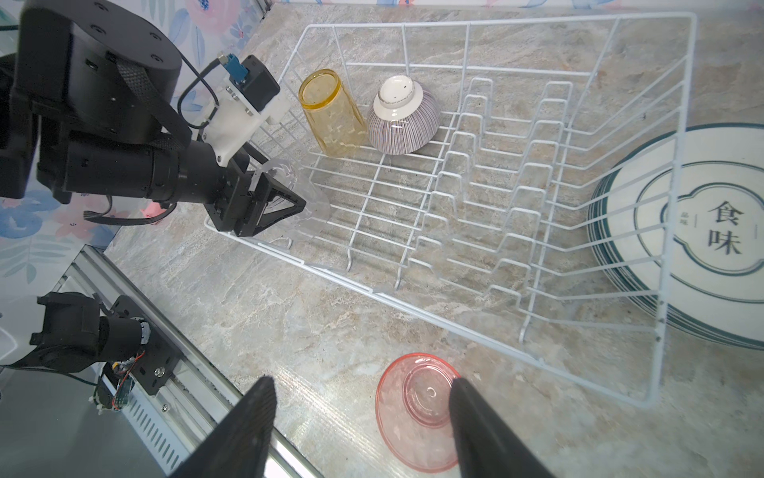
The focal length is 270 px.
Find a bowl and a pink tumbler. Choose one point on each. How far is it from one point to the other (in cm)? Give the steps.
Bowl: at (403, 120), depth: about 35.9 cm
Pink tumbler: at (413, 405), depth: about 30.7 cm
Offset in the image plane: about 32.8 cm
Depth offset = 35.9 - 30.7 = 5.2 cm
Distance = sqrt(offset in the image plane^2 + depth offset^2) = sqrt(32.8^2 + 5.2^2) = 33.2 cm
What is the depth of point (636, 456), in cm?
24.2
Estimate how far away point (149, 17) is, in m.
0.565
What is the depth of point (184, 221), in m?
0.527
